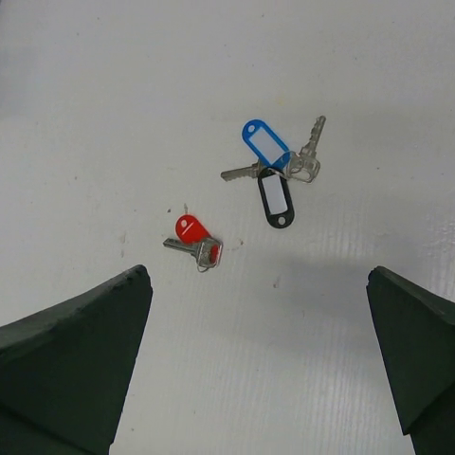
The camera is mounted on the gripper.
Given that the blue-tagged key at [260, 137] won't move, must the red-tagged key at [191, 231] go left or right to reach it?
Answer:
right
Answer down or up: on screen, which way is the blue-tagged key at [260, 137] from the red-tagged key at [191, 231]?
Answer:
up
